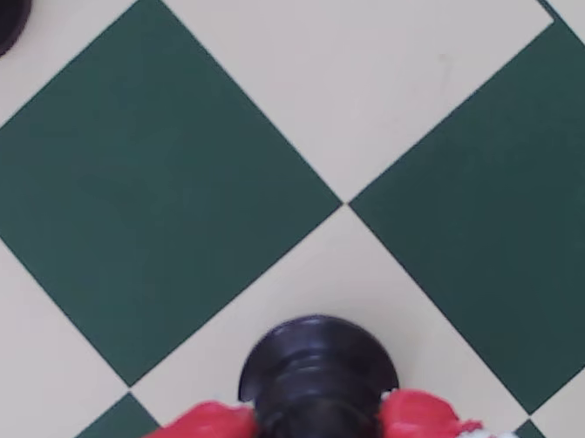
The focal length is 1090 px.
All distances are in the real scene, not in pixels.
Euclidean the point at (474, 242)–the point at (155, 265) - 41 mm
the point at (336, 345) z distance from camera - 129 mm
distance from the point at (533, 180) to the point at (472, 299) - 17 mm
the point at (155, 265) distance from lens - 137 mm
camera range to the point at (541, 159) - 134 mm
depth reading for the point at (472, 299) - 136 mm
